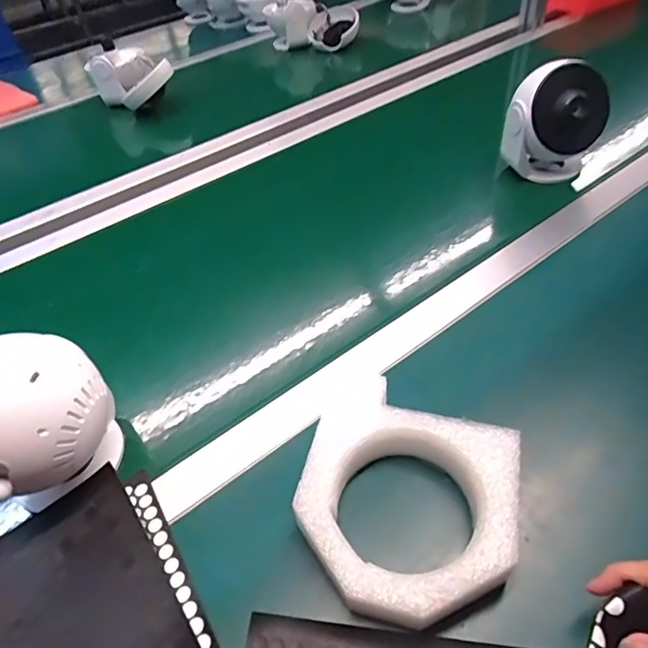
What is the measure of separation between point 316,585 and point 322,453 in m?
0.088

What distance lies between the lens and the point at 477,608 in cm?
32.0

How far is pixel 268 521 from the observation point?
380 mm

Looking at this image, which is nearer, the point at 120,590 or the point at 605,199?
the point at 120,590

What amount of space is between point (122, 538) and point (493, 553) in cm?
25.6

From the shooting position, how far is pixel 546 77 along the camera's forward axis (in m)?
0.608

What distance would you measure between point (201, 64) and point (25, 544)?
4.477 feet

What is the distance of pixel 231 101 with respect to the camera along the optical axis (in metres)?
1.420

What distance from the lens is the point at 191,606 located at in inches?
13.07

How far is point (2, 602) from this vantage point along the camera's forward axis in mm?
336

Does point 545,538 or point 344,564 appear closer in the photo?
point 344,564

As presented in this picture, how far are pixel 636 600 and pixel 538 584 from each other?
7.3 cm

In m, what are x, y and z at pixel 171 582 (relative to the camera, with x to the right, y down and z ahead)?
(-0.106, 0.179, 0.345)

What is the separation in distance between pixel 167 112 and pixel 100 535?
0.890 m

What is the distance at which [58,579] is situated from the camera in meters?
0.343

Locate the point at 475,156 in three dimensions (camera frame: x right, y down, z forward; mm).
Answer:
(294, -326, 963)

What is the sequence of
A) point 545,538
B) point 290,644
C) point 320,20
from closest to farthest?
point 290,644, point 545,538, point 320,20

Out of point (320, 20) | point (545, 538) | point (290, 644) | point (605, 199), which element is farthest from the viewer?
point (320, 20)

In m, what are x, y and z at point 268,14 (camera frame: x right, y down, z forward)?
(-0.126, -0.708, 1.133)

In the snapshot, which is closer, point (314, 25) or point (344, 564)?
point (344, 564)

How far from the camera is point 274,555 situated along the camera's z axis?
0.360 metres

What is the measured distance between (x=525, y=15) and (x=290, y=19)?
52.4 centimetres

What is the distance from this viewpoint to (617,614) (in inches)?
10.66
